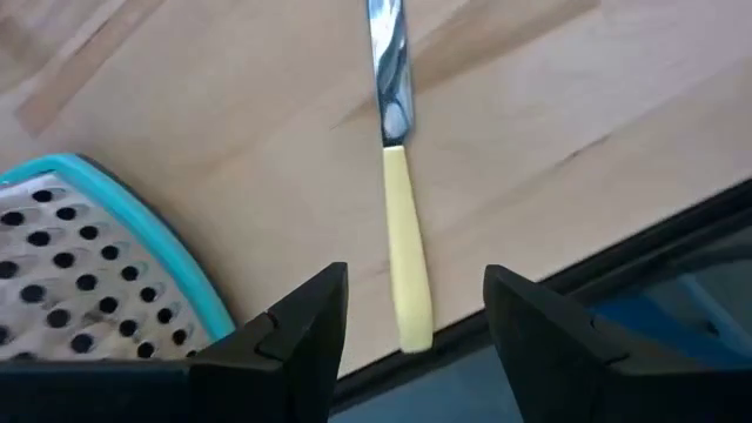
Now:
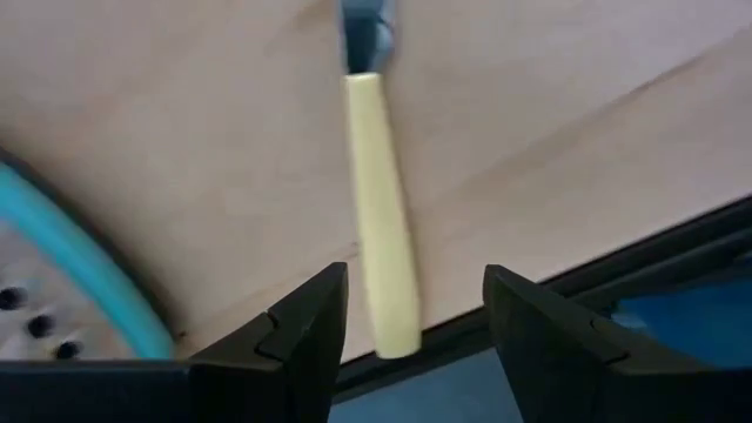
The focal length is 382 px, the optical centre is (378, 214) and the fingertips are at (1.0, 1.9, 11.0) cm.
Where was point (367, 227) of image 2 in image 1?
[394, 248]
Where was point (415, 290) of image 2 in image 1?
[428, 296]
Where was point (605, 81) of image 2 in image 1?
[552, 149]
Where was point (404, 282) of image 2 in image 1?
[420, 290]
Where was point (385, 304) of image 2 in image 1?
[407, 310]
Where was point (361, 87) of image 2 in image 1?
[391, 155]
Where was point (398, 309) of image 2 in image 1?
[416, 313]
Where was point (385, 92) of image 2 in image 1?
[408, 157]
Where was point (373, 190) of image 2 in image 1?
[400, 222]
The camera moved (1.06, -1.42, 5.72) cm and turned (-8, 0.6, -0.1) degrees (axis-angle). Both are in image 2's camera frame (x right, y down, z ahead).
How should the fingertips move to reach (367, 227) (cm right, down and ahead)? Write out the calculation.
Match in image 1: (394, 248)
Lens distortion: small
With the camera's turn undone = (394, 248) rotated by (8, -0.6, 0.1) degrees = (390, 195)
Parallax in y = 195 − 227 = -32 px
Pixels from centre = 195 − 214 = -19 px
Depth = (focal length × move down − pixels from centre × move ahead) / parallax = (382 × (-1.42) − (-19) × 5.72) / (-32) = (-542.44 − (-108.68)) / (-32) = -433.76 / (-32) = 13.6 cm
Right of the camera = (x − centre x) × depth / focal length = (367 − 378) × 13.6 / 382 = -0.4 cm
Down from the camera = (y − centre y) × depth / focal length = (227 − 214) × 13.6 / 382 = 0.5 cm
Offset = (right, down, depth) − fingertips = (-0.4, 0.5, 13.6) − (1.0, 1.9, 11.0) = (-1.4, -1.4, 2.6) cm
Would the fingertips close on that exact spot? no
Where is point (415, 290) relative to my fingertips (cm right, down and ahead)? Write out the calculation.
Match in image 1: (428, 296)
Lens distortion: small
With the camera's turn undone = (428, 296) rotated by (8, -0.6, 0.1) degrees = (423, 241)
Parallax in y = 241 − 290 = -49 px
Pixels from centre = 241 − 214 = 27 px
Depth = (focal length × move down − pixels from centre × move ahead) / parallax = (382 × (-1.42) − 27 × 5.72) / (-49) = (-542.44 − 154.44) / (-49) = -696.88 / (-49) = 14.2 cm
Right of the camera = (x − centre x) × depth / focal length = (415 − 378) × 14.2 / 382 = 1.4 cm
Down from the camera = (y − centre y) × depth / focal length = (290 − 214) × 14.2 / 382 = 2.8 cm
Offset = (right, down, depth) − fingertips = (1.4, 2.8, 14.2) − (1.0, 1.9, 11.0) = (0.4, 0.9, 3.2) cm
Would the fingertips close on that exact spot? no
